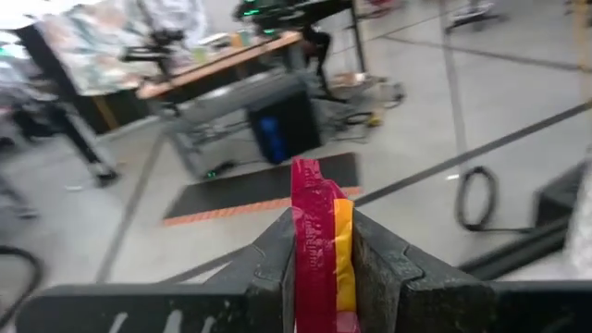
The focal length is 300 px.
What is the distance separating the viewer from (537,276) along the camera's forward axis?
28.9 centimetres

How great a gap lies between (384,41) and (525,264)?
454.0 centimetres

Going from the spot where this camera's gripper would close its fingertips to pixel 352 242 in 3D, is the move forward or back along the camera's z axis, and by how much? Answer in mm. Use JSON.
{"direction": "back", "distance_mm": 21}

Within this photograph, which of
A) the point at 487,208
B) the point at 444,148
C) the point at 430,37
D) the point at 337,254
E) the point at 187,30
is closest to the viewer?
the point at 337,254

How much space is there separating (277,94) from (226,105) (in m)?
0.436

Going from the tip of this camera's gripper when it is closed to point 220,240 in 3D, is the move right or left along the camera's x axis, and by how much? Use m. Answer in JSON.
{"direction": "left", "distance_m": 0.481}

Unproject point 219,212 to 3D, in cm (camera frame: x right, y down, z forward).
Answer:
(-53.9, 29.3, 205.1)

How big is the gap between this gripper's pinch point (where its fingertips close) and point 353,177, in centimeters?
185.0

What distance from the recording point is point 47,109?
106.53 inches

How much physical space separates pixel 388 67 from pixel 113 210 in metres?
3.148

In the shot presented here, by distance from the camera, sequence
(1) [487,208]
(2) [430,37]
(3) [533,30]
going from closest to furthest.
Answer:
1. (1) [487,208]
2. (3) [533,30]
3. (2) [430,37]

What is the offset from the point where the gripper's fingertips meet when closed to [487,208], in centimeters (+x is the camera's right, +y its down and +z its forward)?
(83.1, 15.5, 121.6)

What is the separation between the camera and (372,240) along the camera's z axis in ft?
0.251

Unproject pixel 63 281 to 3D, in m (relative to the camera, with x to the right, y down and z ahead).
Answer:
(-1.522, 0.726, 1.917)

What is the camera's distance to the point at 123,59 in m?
2.350

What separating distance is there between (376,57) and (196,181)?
272.4cm

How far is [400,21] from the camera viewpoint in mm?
4656

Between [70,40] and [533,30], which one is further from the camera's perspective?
[70,40]

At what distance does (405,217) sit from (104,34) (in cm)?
452.0

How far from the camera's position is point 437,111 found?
2.318 m

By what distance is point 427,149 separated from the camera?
194.5cm

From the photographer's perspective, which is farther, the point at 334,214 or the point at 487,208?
the point at 487,208

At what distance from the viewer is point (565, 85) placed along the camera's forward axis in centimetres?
209.6

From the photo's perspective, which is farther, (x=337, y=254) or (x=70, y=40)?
(x=70, y=40)

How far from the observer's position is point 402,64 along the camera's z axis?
338.0 cm

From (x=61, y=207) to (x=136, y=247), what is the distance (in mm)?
1514

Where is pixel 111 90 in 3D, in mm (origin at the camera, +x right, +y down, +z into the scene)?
(-2671, -1134, 4241)
